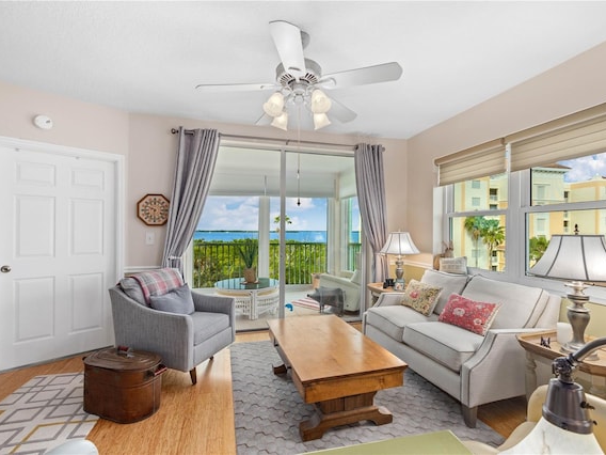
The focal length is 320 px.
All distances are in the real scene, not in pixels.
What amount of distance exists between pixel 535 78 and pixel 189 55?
9.18ft

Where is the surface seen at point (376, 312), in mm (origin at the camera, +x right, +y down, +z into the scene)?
(729, 846, 3166)

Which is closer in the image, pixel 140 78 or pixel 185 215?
pixel 140 78

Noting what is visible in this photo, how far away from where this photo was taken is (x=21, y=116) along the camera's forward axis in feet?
9.37

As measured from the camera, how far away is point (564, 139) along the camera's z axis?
2.49 metres

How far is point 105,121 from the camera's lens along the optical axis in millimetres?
3336

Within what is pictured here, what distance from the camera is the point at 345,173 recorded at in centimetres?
440

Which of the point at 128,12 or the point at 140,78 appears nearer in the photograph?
the point at 128,12

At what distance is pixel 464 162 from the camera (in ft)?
11.5

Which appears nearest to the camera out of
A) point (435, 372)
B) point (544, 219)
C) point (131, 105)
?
point (435, 372)

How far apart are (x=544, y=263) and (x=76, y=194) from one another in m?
3.99

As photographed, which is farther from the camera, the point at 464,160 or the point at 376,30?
the point at 464,160

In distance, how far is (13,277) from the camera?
9.39ft

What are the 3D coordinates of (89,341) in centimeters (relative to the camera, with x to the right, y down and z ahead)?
(-220, 117, 328)

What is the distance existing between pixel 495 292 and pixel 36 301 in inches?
162

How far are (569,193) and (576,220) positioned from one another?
0.22m

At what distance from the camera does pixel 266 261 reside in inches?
160

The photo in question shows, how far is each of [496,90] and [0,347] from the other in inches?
196

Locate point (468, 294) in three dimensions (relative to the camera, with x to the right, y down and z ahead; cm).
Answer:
(149, 60, 285)

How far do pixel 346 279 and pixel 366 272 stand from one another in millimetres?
292

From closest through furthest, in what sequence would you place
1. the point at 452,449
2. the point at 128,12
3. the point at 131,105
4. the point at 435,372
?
1. the point at 452,449
2. the point at 128,12
3. the point at 435,372
4. the point at 131,105

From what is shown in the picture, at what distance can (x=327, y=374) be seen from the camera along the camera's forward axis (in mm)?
1848

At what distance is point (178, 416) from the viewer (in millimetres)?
2137
